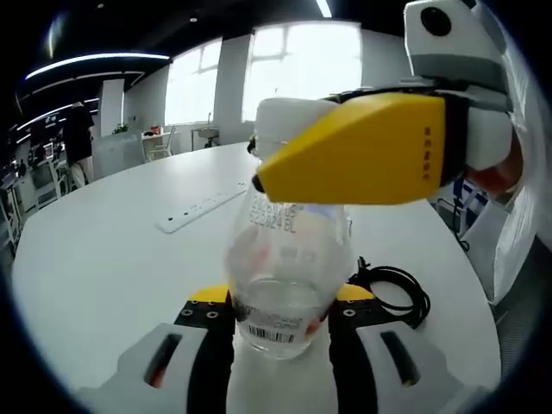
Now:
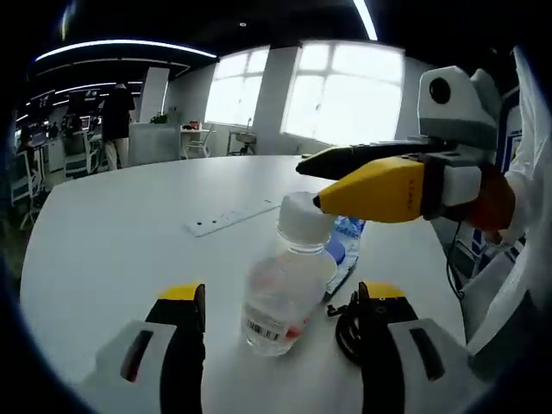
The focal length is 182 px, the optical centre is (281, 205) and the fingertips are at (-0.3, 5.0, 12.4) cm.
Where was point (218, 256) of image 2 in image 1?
[196, 249]
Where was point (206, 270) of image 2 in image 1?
[185, 267]
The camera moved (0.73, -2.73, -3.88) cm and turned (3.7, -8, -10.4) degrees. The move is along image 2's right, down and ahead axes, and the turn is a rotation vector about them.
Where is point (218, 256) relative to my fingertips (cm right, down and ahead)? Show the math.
Match in image 1: (196, 249)
Lens distortion: too large to triangulate
Depth by eye: about 28.5 cm
Right of the camera: about -10.6 cm
Down from the camera: about 8.6 cm
From the fingertips = (right, down, depth) - fingertips = (-10.6, 8.6, 28.5) - (-0.3, 5.0, 12.4) = (-10.3, 3.6, 16.1) cm
Between the fingers? no
